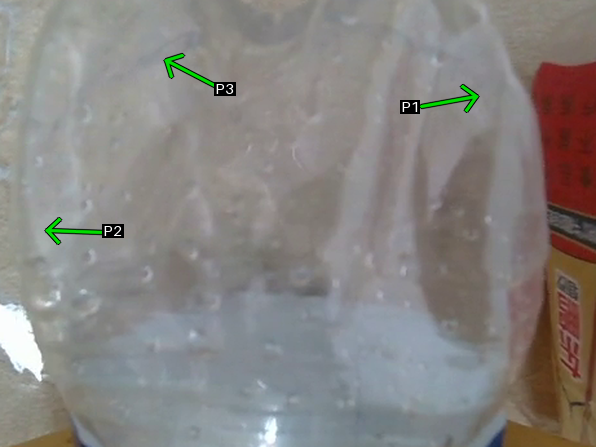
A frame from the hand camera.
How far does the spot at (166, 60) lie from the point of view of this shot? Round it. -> 9 cm
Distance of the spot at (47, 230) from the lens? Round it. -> 9 cm
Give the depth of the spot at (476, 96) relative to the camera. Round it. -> 10 cm
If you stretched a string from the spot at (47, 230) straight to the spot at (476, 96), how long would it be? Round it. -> 9 cm
